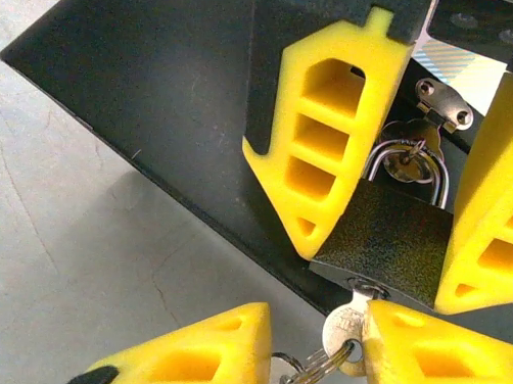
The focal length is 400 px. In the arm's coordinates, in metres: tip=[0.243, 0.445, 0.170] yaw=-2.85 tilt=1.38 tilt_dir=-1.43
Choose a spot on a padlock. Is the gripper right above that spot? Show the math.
Padlock: pixel (389, 232)
Going straight down, the gripper lands at: (317, 323)
Error right in the picture ≈ 0.009 m
Error up in the picture ≈ 0.019 m
Picture right, in the arm's axes = (cos(yaw), sin(yaw)) = (cos(-2.85), sin(-2.85)) = (-0.958, -0.287)
Picture up, in the arm's axes = (-sin(yaw), cos(yaw)) = (0.287, -0.958)
Move = error right × picture right + error up × picture up = 0.009 × (-0.958, -0.287) + 0.019 × (0.287, -0.958) = (-0.003, -0.021) m
Target = tip + move = (0.243, 0.445) + (-0.003, -0.021) = (0.240, 0.424) m
Length of the move = √((-0.003)² + (-0.021)²) = 0.021 m
Lined up (within 0.02 m)? 0.021 ≥ 0.02, so no
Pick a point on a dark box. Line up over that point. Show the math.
Dark box: pixel (142, 79)
Going straight down, the gripper lands at: (317, 323)
Error right in the picture ≈ -0.060 m
Error up in the picture ≈ 0.063 m
Picture right, in the arm's axes = (cos(yaw), sin(yaw)) = (cos(-2.85), sin(-2.85)) = (-0.958, -0.287)
Picture up, in the arm's axes = (-sin(yaw), cos(yaw)) = (0.287, -0.958)
Move = error right × picture right + error up × picture up = -0.060 × (-0.958, -0.287) + 0.063 × (0.287, -0.958) = (0.076, -0.043) m
Target = tip + move = (0.243, 0.445) + (0.076, -0.043) = (0.319, 0.402) m
Length of the move = √(0.076² + (-0.043)²) = 0.087 m
Already lined up (within 0.02 m)? 0.087 ≥ 0.02, so no
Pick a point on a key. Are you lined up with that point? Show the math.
Key: pixel (343, 332)
Going straight down, the gripper lands at: (317, 323)
Error right in the picture ≈ 0.007 m
Error up in the picture ≈ 0.000 m
Picture right, in the arm's axes = (cos(yaw), sin(yaw)) = (cos(-2.85), sin(-2.85)) = (-0.958, -0.287)
Picture up, in the arm's axes = (-sin(yaw), cos(yaw)) = (0.287, -0.958)
Move = error right × picture right + error up × picture up = 0.007 × (-0.958, -0.287) + 0.000 × (0.287, -0.958) = (-0.007, -0.002) m
Target = tip + move = (0.243, 0.445) + (-0.007, -0.002) = (0.236, 0.443) m
Length of the move = √((-0.007)² + (-0.002)²) = 0.007 m
Lined up (within 0.02 m)? 0.007 < 0.02, so yes
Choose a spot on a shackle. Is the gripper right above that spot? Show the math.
Shackle: pixel (442, 186)
Going straight down, the gripper lands at: (317, 323)
Error right in the picture ≈ 0.031 m
Error up in the picture ≈ 0.045 m
Picture right, in the arm's axes = (cos(yaw), sin(yaw)) = (cos(-2.85), sin(-2.85)) = (-0.958, -0.287)
Picture up, in the arm's axes = (-sin(yaw), cos(yaw)) = (0.287, -0.958)
Move = error right × picture right + error up × picture up = 0.031 × (-0.958, -0.287) + 0.045 × (0.287, -0.958) = (-0.017, -0.052) m
Target = tip + move = (0.243, 0.445) + (-0.017, -0.052) = (0.226, 0.393) m
Length of the move = √((-0.017)² + (-0.052)²) = 0.055 m
Lined up (within 0.02 m)? 0.055 ≥ 0.02, so no
